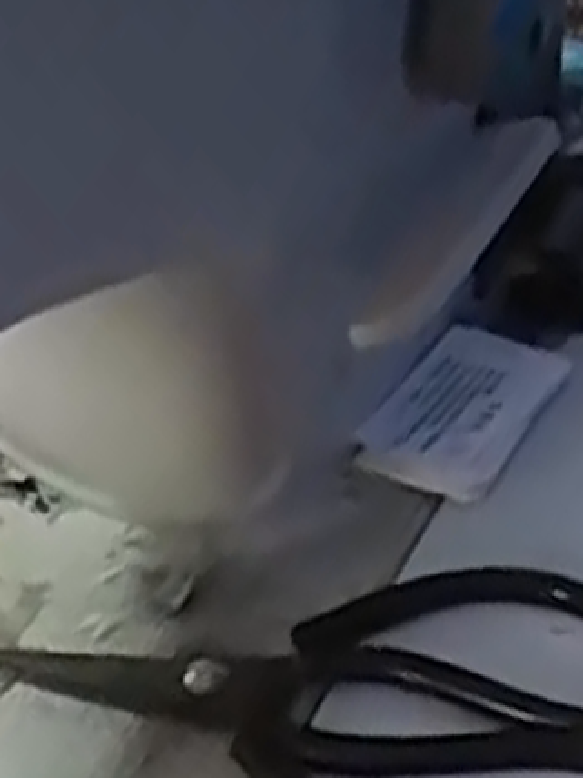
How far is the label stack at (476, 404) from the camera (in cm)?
46.8
